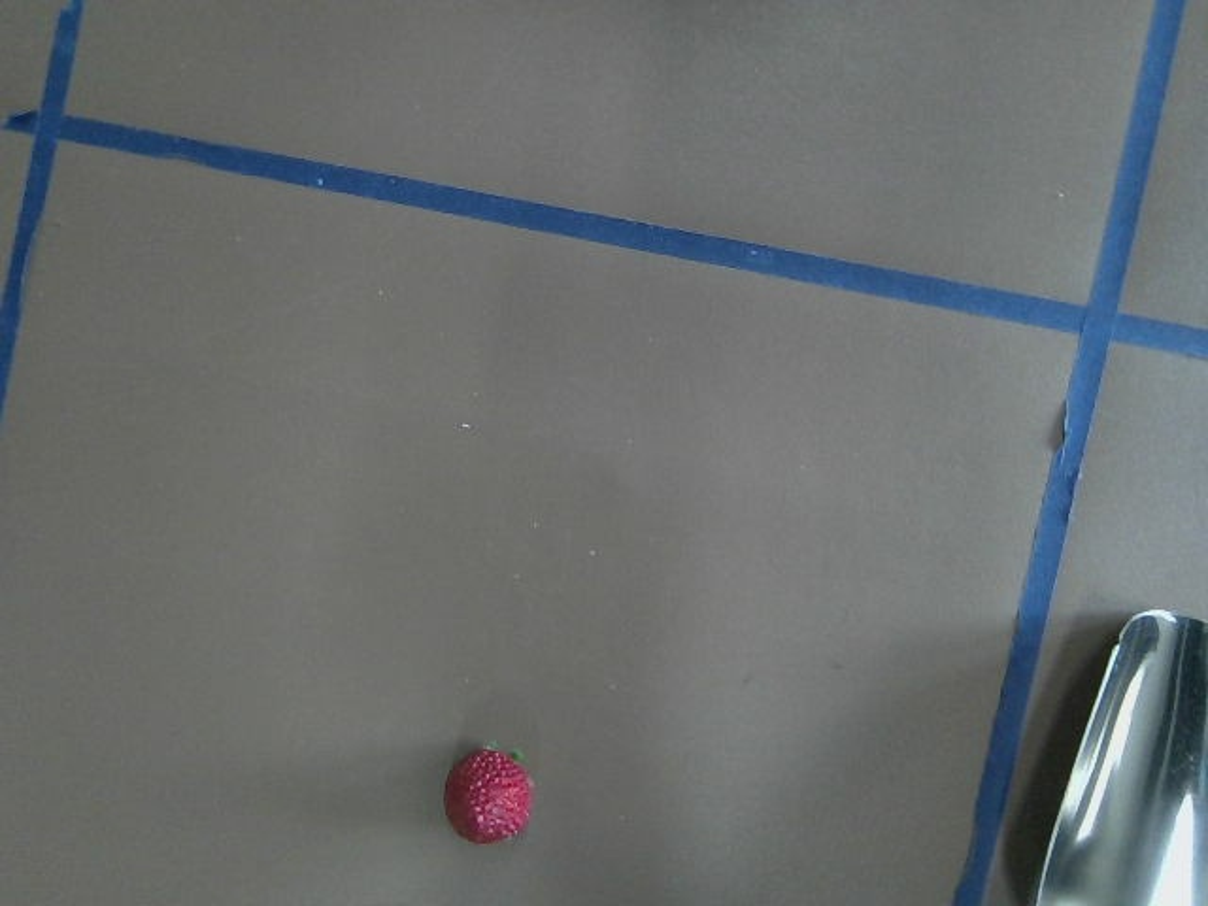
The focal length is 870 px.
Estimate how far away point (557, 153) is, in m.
0.320
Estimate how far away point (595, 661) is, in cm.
32.1
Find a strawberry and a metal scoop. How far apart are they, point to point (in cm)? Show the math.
Strawberry: pixel (487, 788), depth ≈ 30.3 cm
Metal scoop: pixel (1129, 835), depth ≈ 28.6 cm
Offset across the image ≈ 21.4 cm
Depth offset = 30.3 - 28.6 = 1.7 cm
Straight-line distance = √(offset across the image² + depth offset²) = √(21.4² + 1.7²) = 21.5 cm
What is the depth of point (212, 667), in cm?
33.3
